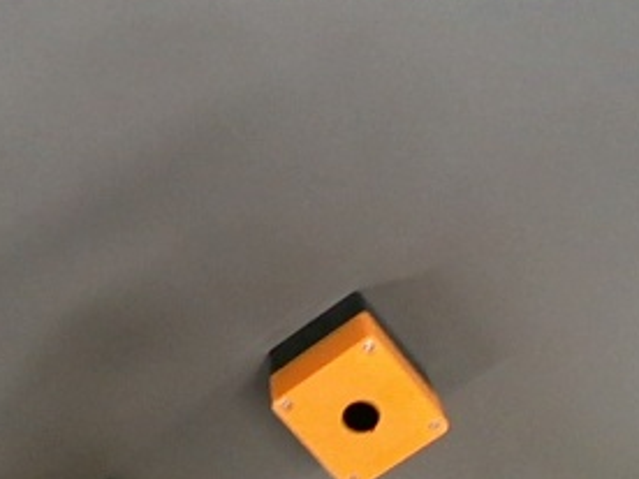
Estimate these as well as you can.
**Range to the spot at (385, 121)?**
About 0.520 m.

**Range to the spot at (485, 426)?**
About 0.600 m.

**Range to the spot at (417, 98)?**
About 0.517 m.

